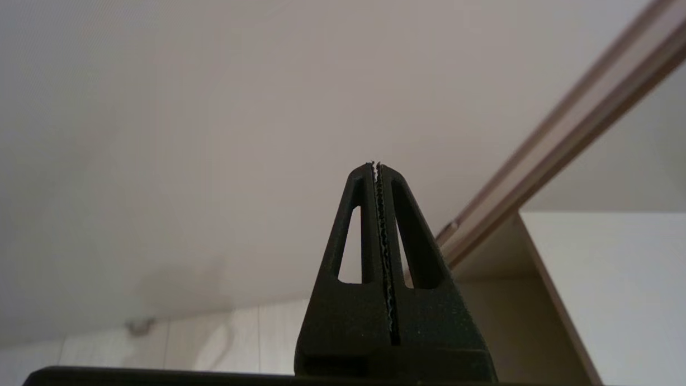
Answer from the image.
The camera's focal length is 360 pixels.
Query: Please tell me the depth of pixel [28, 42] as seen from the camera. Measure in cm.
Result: 26.3 centimeters.
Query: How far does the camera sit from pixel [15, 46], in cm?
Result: 26.3 centimeters.
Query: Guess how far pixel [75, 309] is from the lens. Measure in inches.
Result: 25.9 inches.
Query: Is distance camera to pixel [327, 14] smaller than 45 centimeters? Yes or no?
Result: Yes.
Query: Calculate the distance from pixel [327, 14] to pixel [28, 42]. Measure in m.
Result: 0.226 meters.
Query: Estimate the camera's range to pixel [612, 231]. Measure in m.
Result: 0.644 meters.
